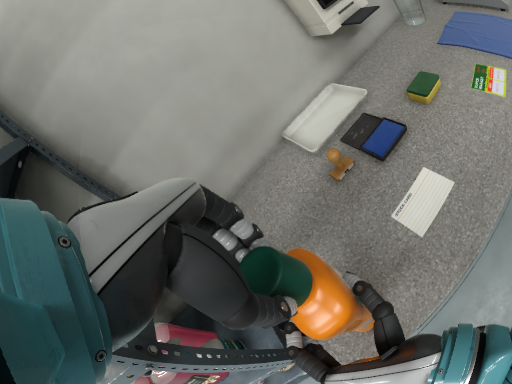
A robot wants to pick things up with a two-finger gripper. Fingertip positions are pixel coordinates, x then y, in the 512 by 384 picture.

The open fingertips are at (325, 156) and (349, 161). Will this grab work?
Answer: Yes

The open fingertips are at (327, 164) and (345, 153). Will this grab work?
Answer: Yes

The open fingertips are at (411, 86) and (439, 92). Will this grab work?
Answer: Yes

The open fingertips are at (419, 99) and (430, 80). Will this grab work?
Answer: No

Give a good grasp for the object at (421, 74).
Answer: [[405, 94], [431, 105]]

